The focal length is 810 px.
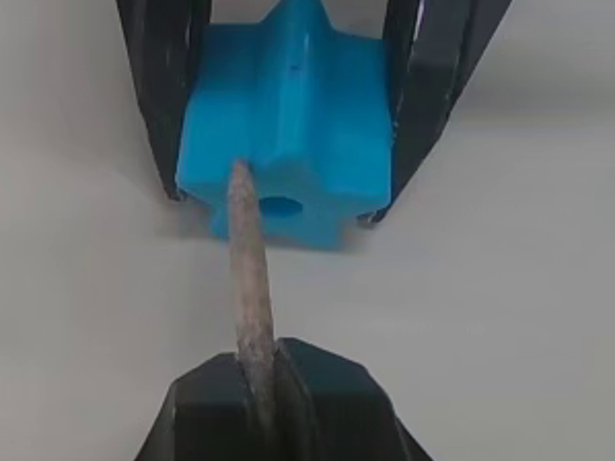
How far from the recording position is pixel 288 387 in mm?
81

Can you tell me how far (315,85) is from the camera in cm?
12.3

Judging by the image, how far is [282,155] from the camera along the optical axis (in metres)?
0.118

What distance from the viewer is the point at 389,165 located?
0.414ft

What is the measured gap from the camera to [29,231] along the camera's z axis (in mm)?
134

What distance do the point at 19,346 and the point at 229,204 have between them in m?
0.041

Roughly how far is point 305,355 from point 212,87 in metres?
0.057

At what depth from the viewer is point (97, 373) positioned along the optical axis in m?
0.123

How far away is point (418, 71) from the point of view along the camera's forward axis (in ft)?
0.411

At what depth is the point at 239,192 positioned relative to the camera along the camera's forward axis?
12.2cm

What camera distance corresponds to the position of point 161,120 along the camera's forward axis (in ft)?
0.427

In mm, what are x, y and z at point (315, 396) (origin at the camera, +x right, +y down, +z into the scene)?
(1, 15, 75)

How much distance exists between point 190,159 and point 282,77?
0.061ft

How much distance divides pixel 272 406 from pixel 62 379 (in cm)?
5.2

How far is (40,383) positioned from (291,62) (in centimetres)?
6.2

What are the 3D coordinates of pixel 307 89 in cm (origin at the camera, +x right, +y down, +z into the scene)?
(0.0, -2.0, 12.2)

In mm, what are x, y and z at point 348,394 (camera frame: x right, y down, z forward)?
(4, 15, 77)
